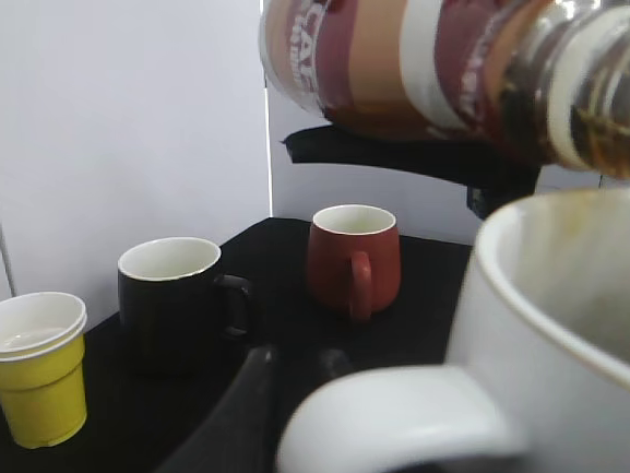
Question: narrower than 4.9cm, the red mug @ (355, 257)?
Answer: No

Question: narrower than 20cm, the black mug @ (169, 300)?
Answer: Yes

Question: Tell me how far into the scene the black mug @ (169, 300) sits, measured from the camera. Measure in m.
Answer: The black mug @ (169, 300) sits about 0.394m away.

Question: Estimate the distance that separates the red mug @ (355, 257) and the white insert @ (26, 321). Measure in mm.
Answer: About 257mm apart.

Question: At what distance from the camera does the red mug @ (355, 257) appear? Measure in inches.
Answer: Approximately 18.1in.

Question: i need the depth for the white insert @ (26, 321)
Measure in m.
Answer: That's 0.370m.

